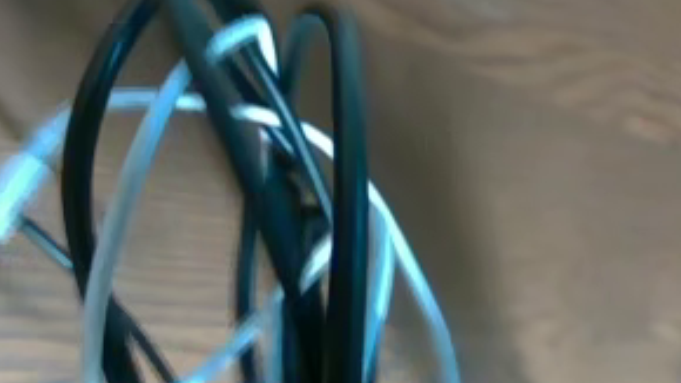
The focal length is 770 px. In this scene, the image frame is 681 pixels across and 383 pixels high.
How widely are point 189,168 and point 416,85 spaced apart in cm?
16.3

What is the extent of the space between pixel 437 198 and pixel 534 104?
0.126 m

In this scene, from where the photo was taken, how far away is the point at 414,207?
1.497 ft

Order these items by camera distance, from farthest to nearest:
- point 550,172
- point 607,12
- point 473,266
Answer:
point 607,12
point 550,172
point 473,266

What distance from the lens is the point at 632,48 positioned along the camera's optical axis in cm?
64.9

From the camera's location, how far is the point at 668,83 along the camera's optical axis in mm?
704

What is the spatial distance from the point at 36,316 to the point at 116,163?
68mm

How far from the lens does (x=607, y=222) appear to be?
63.2 cm

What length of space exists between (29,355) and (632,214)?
53.0cm

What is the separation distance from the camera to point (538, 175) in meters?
0.552

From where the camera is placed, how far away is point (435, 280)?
0.474 m

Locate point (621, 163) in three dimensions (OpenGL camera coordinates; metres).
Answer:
(0.239, 0.024, -0.647)

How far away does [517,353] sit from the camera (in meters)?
0.548

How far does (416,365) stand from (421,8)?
0.702 feet

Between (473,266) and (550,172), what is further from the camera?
(550,172)

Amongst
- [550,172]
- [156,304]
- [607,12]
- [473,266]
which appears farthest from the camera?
[607,12]

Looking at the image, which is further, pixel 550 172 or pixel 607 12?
pixel 607 12

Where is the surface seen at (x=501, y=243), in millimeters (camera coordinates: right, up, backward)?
(110, -35, -522)

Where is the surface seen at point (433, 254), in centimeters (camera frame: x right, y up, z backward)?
(5.7, -3.9, -47.0)

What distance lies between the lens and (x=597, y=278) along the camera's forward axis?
0.627 m

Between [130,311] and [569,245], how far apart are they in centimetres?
37.6

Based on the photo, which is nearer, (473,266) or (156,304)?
(156,304)

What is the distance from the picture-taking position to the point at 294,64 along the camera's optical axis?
362mm
